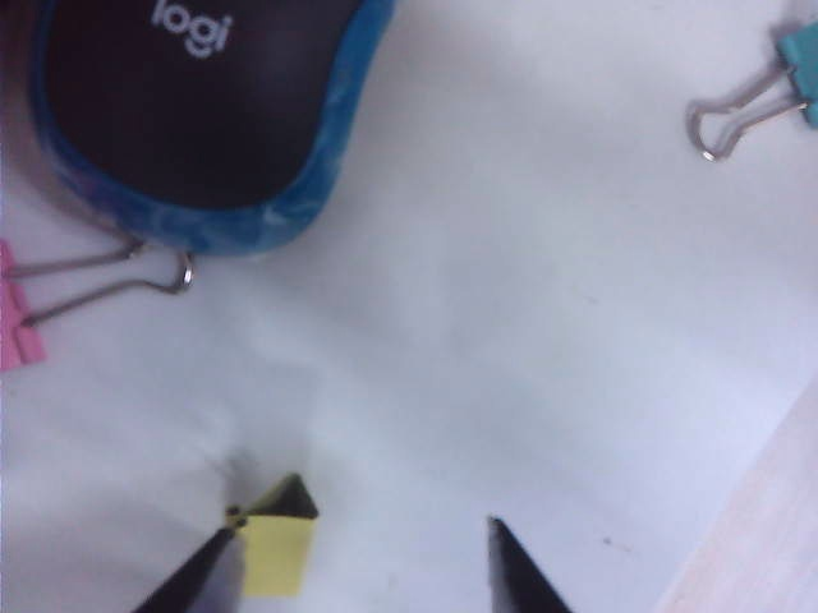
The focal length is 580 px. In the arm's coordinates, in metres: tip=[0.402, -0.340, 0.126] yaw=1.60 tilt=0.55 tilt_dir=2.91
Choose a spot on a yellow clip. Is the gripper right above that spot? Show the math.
Yellow clip: at (276, 543)
Spot straight below the gripper: (351, 476)
Gap right in the image ≈ -0.015 m
Gap up in the image ≈ -0.007 m
Image right, in the arm's axes = (cos(yaw), sin(yaw)) = (cos(1.60), sin(1.60)) = (-0.029, 1.000)
Image up, in the arm's axes = (-sin(yaw), cos(yaw)) = (-1.000, -0.029)
Move = gap right × image right + gap up × image up = -0.015 × (-0.029, 1.000) + (-0.007) × (-1.000, -0.029) = (0.007, -0.015) m
Target = tip + move = (0.402, -0.340) + (0.007, -0.015) = (0.409, -0.355) m
Distance to move = √(0.007² + (-0.015)²) = 0.017 m
Lined up (within 0.02 m)? 0.017 < 0.02, so yes
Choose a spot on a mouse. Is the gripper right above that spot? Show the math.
Mouse: at (192, 115)
Spot straight below the gripper: (351, 476)
Gap right in the image ≈ -0.029 m
Gap up in the image ≈ 0.067 m
Image right, in the arm's axes = (cos(yaw), sin(yaw)) = (cos(1.60), sin(1.60)) = (-0.029, 1.000)
Image up, in the arm's axes = (-sin(yaw), cos(yaw)) = (-1.000, -0.029)
Move = gap right × image right + gap up × image up = -0.029 × (-0.029, 1.000) + 0.067 × (-1.000, -0.029) = (-0.066, -0.031) m
Target = tip + move = (0.402, -0.340) + (-0.066, -0.031) = (0.336, -0.371) m
Distance to move = √((-0.066)² + (-0.031)²) = 0.073 m
Lined up (within 0.02 m)? 0.073 ≥ 0.02, so no
